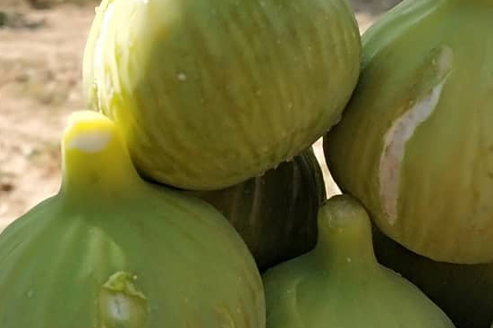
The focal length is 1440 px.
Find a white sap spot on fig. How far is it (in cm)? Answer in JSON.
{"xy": [405, 136], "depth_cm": 29.7}
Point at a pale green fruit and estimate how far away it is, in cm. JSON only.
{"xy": [470, 108], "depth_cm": 29.1}
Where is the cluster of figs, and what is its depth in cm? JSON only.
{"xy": [360, 269], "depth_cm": 30.7}
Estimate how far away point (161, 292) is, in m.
0.279
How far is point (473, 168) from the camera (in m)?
0.292
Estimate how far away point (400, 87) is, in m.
0.298
